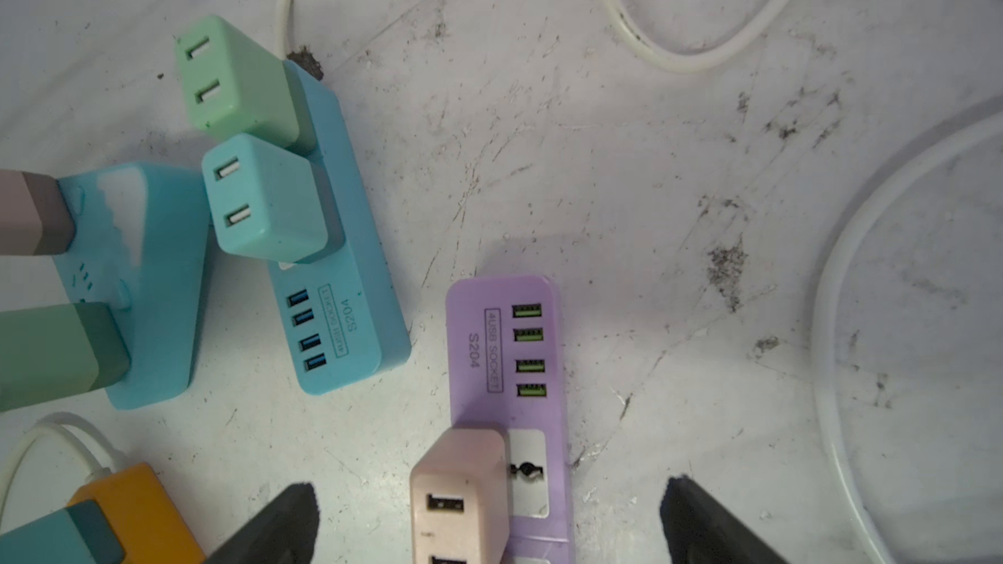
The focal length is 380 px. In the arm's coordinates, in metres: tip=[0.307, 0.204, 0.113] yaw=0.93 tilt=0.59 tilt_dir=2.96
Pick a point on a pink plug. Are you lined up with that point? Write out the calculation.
Pink plug: at (457, 518)
Spot straight below the gripper: (526, 422)
Offset right in the image ≈ -0.014 m
Offset up in the image ≈ -0.017 m
Image right, in the arm's axes = (cos(yaw), sin(yaw)) = (cos(0.93), sin(0.93)) = (0.598, 0.802)
Image up, in the arm's axes = (-sin(yaw), cos(yaw)) = (-0.802, 0.598)
Move = offset right × image right + offset up × image up = -0.014 × (0.598, 0.802) + (-0.017) × (-0.802, 0.598) = (0.005, -0.021) m
Target = tip + move = (0.307, 0.204) + (0.005, -0.021) = (0.312, 0.183) m
Distance to move = √(0.005² + (-0.021)²) = 0.022 m
Lined up (within 0.02 m)? 0.022 ≥ 0.02, so no
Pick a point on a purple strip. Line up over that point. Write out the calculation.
Purple strip: at (500, 339)
Spot straight below the gripper: (526, 422)
Offset right in the image ≈ -0.011 m
Offset up in the image ≈ 0.033 m
Image right, in the arm's axes = (cos(yaw), sin(yaw)) = (cos(0.93), sin(0.93)) = (0.598, 0.802)
Image up, in the arm's axes = (-sin(yaw), cos(yaw)) = (-0.802, 0.598)
Move = offset right × image right + offset up × image up = -0.011 × (0.598, 0.802) + 0.033 × (-0.802, 0.598) = (-0.033, 0.011) m
Target = tip + move = (0.307, 0.204) + (-0.033, 0.011) = (0.274, 0.215) m
Distance to move = √((-0.033)² + 0.011²) = 0.035 m
Already lined up (within 0.02 m)? 0.035 ≥ 0.02, so no
